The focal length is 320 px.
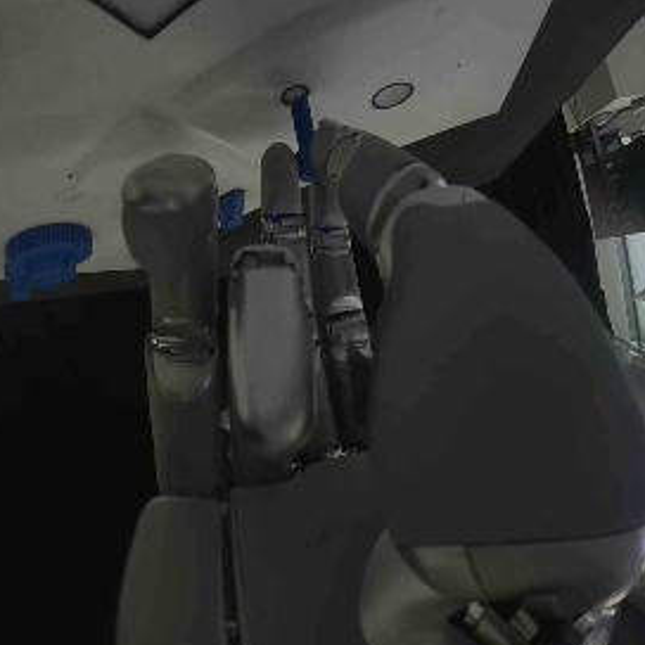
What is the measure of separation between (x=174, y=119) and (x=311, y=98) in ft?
0.195

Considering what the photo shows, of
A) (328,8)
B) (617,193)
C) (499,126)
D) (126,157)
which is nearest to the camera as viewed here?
(328,8)

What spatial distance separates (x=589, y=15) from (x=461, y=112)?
10.5 centimetres

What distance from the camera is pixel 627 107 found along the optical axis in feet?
2.608

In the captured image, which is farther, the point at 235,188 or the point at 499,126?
the point at 499,126

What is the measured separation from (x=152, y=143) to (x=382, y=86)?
0.108 metres

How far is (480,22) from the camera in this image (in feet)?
0.322

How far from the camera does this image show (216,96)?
4.19 inches

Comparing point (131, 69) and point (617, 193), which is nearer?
point (131, 69)

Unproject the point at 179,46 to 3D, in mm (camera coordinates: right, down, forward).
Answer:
(-50, -67, 82)

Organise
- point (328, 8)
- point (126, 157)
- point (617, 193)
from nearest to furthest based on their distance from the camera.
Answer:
1. point (328, 8)
2. point (126, 157)
3. point (617, 193)

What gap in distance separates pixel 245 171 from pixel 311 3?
0.365ft

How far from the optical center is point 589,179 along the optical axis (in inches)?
43.82

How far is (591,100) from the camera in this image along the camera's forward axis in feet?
2.679

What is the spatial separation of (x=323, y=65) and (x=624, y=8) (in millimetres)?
172

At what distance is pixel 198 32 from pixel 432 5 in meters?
0.079

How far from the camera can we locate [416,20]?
0.089 metres

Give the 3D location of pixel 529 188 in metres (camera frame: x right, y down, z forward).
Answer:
(0.781, -0.397, 0.985)

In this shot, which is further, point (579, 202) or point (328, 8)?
point (579, 202)

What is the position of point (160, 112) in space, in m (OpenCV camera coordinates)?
(-0.068, -0.063, 0.109)

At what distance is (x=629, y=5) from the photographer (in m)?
0.079

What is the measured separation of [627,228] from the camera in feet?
3.052

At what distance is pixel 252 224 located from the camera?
333 millimetres
